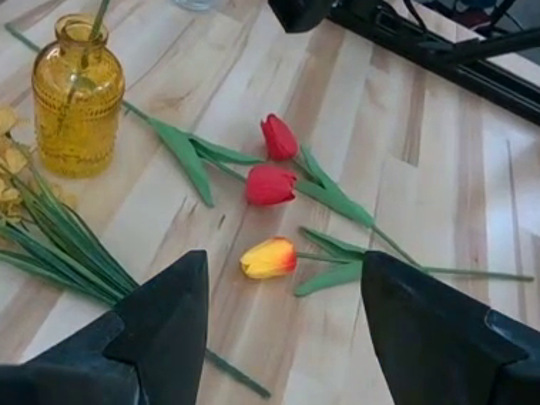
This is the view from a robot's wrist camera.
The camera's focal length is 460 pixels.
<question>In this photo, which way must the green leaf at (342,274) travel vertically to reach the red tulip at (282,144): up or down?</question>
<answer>up</answer>
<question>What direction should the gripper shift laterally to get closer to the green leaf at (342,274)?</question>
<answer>right</answer>
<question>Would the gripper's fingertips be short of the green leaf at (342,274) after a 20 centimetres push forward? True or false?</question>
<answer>true</answer>
